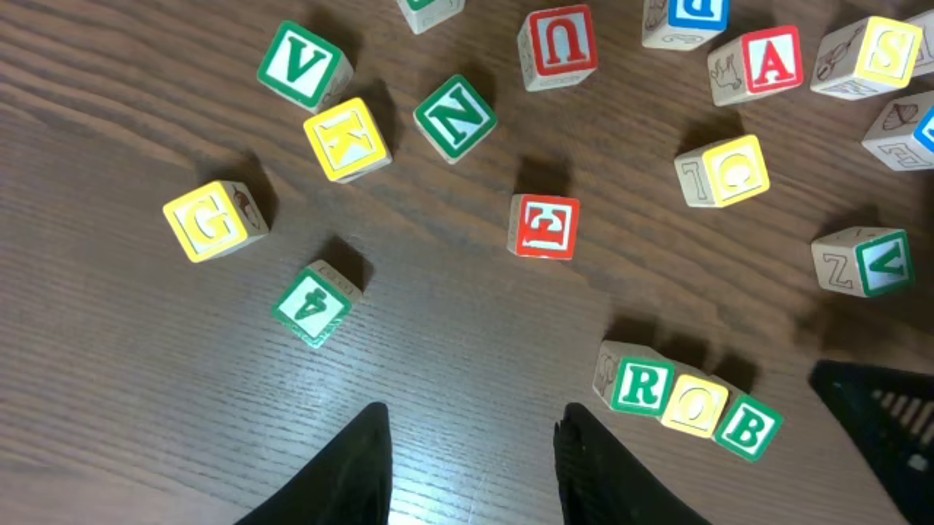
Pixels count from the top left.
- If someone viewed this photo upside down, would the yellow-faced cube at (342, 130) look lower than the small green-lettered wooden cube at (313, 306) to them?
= yes
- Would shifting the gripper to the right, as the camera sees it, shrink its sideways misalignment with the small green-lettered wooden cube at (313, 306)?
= no
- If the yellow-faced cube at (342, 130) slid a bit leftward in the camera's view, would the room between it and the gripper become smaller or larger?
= larger
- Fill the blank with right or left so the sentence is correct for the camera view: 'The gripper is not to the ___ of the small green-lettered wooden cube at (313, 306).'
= left
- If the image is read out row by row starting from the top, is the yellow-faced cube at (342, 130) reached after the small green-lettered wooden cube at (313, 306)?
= no
